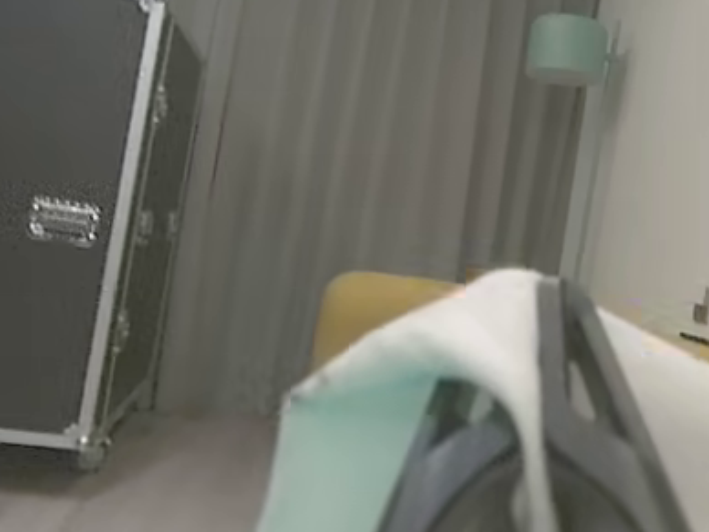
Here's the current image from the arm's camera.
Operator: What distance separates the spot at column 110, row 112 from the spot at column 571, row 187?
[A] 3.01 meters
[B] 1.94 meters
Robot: [B]
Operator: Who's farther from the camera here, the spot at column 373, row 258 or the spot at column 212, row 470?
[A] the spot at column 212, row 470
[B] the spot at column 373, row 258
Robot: [B]
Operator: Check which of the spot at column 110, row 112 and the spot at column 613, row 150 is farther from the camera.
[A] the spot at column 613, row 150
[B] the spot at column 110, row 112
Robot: [A]
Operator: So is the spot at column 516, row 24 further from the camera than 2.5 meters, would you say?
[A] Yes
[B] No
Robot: [A]
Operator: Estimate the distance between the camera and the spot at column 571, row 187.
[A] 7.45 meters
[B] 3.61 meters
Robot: [B]
